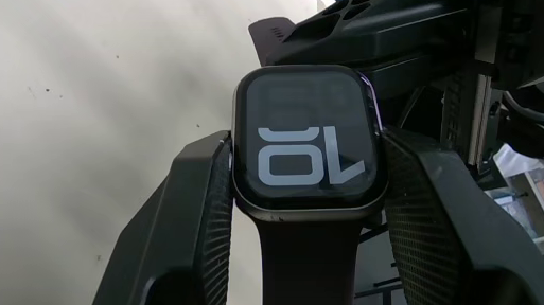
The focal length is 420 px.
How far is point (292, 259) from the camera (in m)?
0.088
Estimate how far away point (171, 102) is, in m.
0.201
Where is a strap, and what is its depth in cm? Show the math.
Pixel: (309, 256)
Endpoints: (263, 289), (352, 289)
Apparent size = 352 − 263 = 89 px
True size ≈ 2.0 cm
Distance = focal length × true size ÷ apparent size = 420 × 2.0 ÷ 89 = 9.4 cm
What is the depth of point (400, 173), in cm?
8.3
